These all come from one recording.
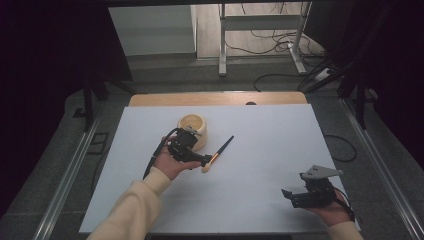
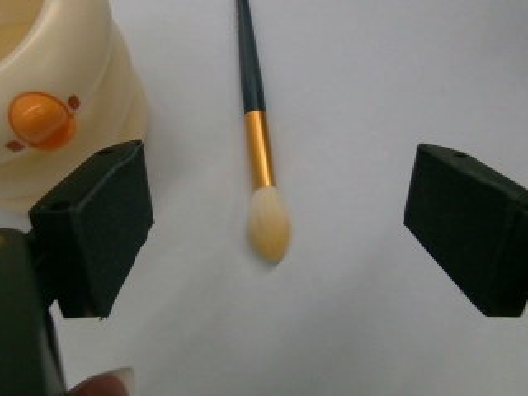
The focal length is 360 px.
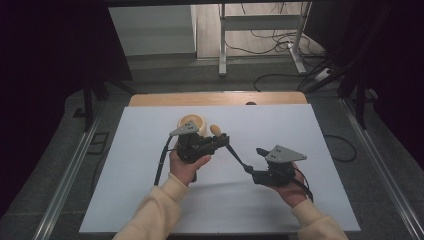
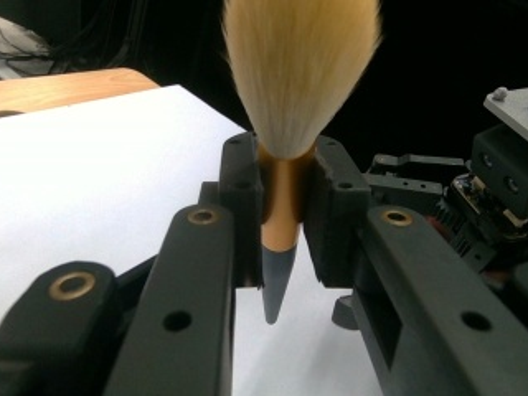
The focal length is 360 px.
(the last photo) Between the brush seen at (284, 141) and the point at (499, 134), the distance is 157 mm.
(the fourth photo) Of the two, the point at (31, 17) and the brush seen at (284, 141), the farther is the point at (31, 17).
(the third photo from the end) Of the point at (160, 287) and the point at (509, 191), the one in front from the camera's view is the point at (509, 191).
